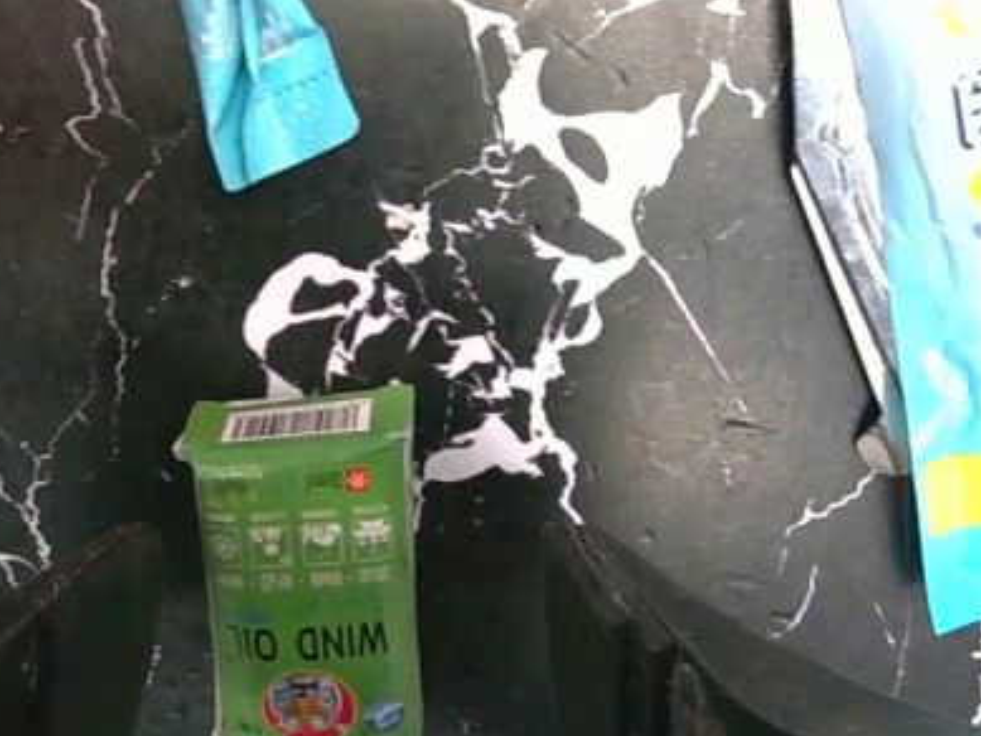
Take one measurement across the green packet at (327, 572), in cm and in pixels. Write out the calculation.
Actual size ≈ 3.1 cm
Edges: (208, 576), (412, 570)
Apparent size = √((412 - 208)² + (576 - 570)²) = 204 px
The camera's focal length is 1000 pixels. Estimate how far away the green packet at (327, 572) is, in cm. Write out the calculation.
Depth = focal length × actual size / apparent size = 1000 × 3.1 / 204 = 15.2 cm
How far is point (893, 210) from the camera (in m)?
0.140
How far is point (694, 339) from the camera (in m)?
0.156
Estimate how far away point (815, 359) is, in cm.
15.7
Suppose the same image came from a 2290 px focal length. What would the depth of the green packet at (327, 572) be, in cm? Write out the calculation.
Depth = focal length × actual size / apparent size = 2290 × 3.1 / 204 = 34.8 cm
